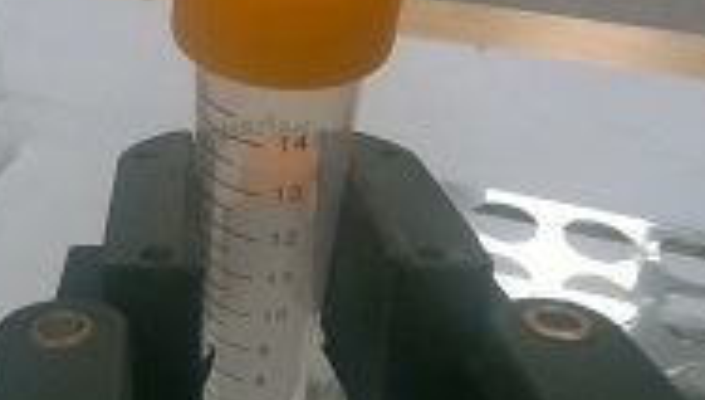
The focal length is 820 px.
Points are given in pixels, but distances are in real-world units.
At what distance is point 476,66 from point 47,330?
15.92 inches

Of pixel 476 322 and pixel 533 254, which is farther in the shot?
pixel 533 254

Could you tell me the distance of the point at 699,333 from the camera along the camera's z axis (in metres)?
0.202

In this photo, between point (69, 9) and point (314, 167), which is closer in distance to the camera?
point (314, 167)

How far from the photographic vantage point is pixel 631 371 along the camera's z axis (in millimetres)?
72

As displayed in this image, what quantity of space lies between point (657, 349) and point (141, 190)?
14.7 centimetres

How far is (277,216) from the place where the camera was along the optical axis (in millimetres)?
83

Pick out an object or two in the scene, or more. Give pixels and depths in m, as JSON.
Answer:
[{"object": "capped tube", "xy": [273, 179], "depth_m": 0.080}]

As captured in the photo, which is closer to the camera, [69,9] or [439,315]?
[439,315]

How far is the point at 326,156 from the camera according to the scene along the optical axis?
0.080 m

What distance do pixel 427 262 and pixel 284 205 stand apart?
15mm

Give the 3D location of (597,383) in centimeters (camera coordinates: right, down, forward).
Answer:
(1.9, 1.5, 6.9)

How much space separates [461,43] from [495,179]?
0.549 feet

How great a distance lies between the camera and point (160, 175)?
8.8cm

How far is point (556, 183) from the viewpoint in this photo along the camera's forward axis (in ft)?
1.228

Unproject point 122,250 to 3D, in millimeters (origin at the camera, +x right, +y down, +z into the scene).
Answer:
(-22, 5, 76)

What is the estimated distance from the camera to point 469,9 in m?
0.558

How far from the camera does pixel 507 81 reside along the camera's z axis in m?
0.444
